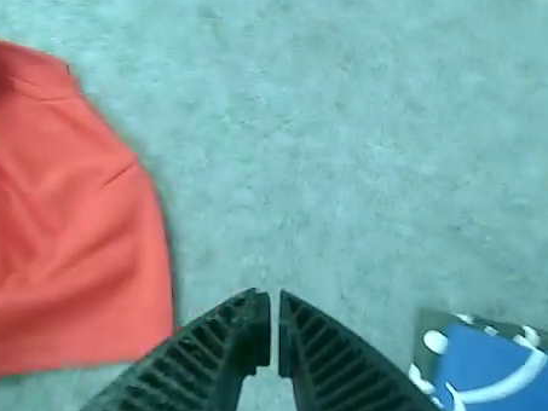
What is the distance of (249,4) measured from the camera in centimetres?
34.6

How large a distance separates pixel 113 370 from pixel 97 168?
4.43 inches

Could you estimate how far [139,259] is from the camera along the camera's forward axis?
0.309 metres

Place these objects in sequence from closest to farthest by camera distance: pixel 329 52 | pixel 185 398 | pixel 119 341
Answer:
pixel 185 398 → pixel 119 341 → pixel 329 52

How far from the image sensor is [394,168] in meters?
0.322

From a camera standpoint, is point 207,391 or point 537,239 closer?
point 207,391

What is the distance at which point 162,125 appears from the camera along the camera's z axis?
0.328 meters

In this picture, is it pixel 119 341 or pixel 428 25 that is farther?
pixel 428 25

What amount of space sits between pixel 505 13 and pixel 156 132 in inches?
8.97

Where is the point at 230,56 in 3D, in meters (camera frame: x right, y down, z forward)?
(-0.026, -0.090, 0.338)

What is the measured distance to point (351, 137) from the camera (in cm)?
32.6

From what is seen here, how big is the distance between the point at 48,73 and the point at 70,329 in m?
0.148

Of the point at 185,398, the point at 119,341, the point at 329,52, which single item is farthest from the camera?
the point at 329,52

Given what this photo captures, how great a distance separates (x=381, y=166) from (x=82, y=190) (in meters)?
0.172

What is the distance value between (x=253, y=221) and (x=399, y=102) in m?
0.115

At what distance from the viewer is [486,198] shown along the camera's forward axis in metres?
0.317

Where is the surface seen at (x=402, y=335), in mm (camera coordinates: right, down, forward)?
(71, 72, 299)

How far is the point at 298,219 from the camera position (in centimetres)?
31.4

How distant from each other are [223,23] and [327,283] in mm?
170

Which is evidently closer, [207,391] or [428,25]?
[207,391]

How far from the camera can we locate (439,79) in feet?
1.097

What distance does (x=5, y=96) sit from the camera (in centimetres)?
32.6

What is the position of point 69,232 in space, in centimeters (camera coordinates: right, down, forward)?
(-11.3, 1.5, 31.3)
